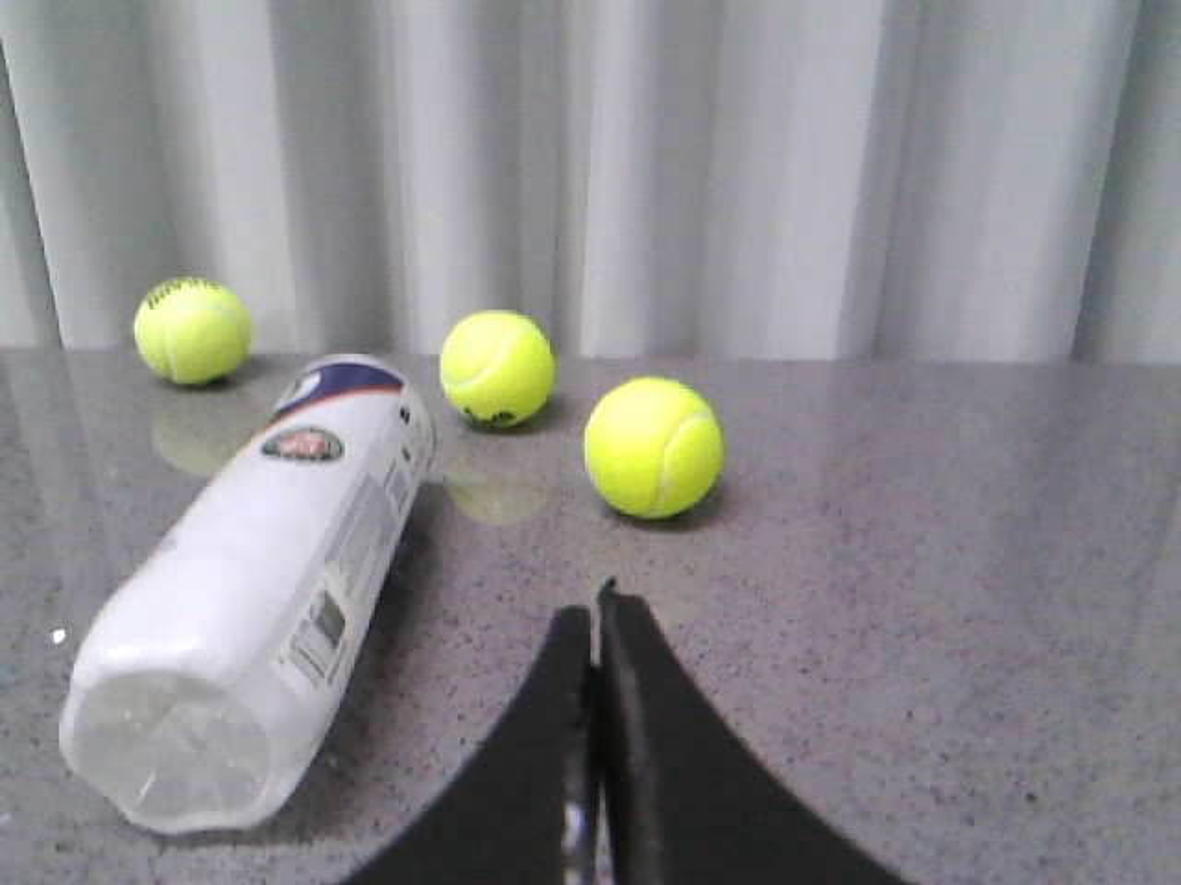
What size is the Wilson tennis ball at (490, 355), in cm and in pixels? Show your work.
Actual span ≈ 6.9 cm
Endpoints: (470, 315), (522, 419)
Span in the image = √((522 - 470)² + (419 - 315)²) = 116 px
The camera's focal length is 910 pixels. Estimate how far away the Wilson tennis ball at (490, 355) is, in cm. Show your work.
Depth = focal length × actual span / span in the image = 910 × 6.9 / 116 = 54.1 cm
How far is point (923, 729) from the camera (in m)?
0.316
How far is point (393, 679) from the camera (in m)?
0.334
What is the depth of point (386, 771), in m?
0.295
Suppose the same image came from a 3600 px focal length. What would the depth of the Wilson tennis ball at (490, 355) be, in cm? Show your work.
Depth = focal length × actual span / span in the image = 3600 × 6.9 / 116 = 214.1 cm
